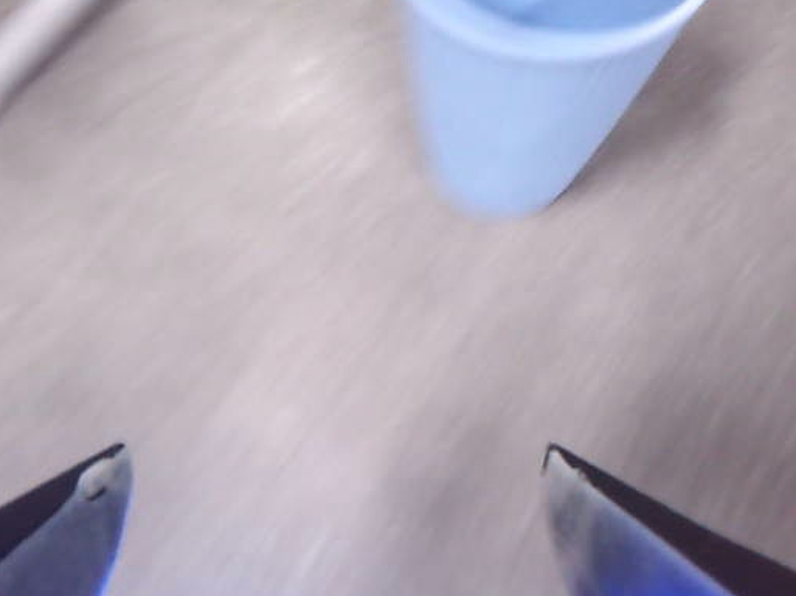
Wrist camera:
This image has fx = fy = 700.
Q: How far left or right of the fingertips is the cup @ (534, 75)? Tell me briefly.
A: 48 mm to the right, approximately.
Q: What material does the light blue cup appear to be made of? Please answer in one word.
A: Plastic
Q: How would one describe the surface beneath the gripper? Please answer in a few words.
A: A blurred, greyish-beige surface
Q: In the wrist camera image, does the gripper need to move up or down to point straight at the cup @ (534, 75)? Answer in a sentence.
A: Nudge it up.
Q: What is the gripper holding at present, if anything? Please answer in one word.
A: Nothing
